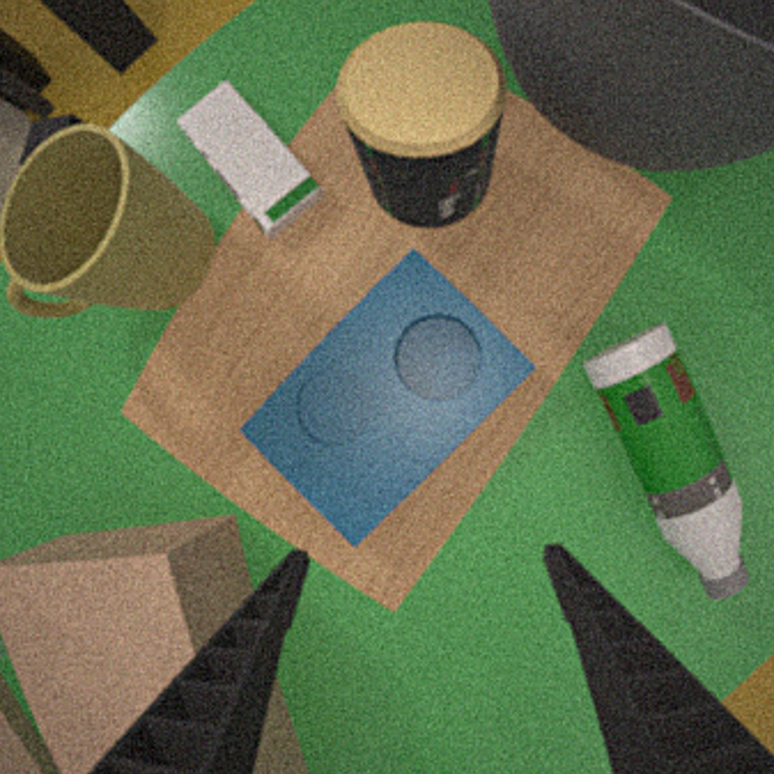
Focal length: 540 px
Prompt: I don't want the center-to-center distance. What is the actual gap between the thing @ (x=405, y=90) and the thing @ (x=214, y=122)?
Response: 3 centimeters

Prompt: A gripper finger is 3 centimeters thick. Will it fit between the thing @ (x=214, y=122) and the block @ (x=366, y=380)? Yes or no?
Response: yes

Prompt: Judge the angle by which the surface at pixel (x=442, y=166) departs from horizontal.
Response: 90°

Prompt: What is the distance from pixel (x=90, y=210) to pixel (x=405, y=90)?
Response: 21 centimeters

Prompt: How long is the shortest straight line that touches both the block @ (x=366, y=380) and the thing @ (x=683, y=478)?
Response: 3 centimeters

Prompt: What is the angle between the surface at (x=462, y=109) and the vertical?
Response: 90°

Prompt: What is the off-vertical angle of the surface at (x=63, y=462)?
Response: 90°

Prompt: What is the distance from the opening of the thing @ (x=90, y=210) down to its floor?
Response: 11 centimeters

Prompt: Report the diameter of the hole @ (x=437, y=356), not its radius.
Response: 5 centimeters

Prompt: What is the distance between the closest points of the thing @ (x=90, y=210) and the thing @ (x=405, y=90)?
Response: 10 centimeters

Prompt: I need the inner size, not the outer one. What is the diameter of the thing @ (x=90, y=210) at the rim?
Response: 8 centimeters

